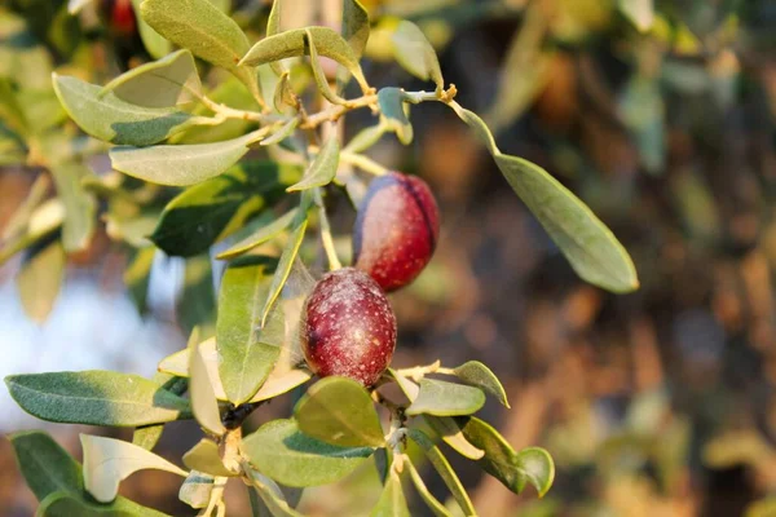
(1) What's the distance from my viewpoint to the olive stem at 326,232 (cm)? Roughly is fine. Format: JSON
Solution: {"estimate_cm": 26}
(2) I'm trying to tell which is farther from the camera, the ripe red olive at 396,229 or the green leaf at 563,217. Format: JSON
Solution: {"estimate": "ripe red olive"}
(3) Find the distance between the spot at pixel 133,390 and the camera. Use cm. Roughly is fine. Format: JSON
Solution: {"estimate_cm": 24}
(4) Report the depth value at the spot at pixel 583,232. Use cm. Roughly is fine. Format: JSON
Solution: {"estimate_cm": 23}
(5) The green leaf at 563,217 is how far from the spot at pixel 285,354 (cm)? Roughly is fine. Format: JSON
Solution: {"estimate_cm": 6}
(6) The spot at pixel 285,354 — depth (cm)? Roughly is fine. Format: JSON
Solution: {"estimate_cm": 25}
